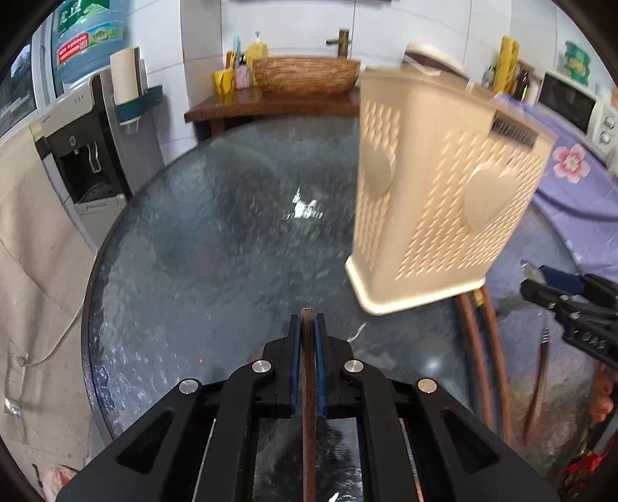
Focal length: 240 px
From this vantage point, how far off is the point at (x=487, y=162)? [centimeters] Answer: 9.0 centimeters
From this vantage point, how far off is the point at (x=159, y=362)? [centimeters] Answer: 14.3 centimeters
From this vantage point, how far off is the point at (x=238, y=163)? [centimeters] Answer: 32.8 centimeters
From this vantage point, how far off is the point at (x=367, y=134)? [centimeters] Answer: 11.3 centimeters
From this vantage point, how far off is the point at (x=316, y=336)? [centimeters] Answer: 9.9 centimeters
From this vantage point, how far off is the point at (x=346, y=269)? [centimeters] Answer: 20.7 centimeters
